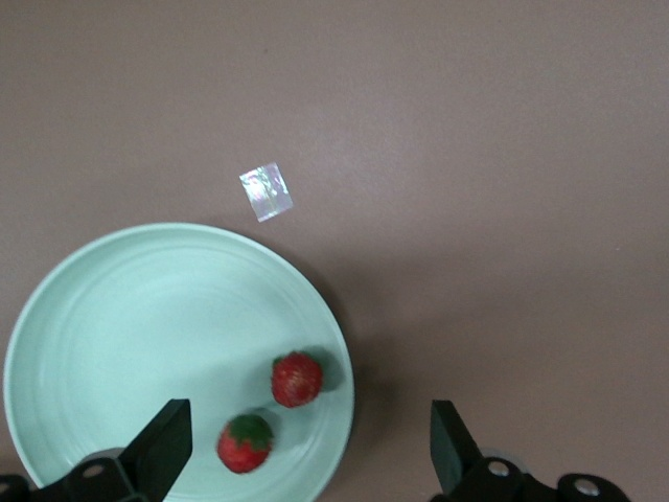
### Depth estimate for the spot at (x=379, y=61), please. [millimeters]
about 241 millimeters

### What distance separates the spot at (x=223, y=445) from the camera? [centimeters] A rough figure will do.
about 23 centimeters

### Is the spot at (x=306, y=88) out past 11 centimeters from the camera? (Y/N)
Y

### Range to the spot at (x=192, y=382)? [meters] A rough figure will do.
about 0.25 meters

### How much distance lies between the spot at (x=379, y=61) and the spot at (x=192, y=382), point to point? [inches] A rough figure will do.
about 9 inches

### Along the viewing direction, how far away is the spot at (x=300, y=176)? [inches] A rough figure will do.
about 10 inches

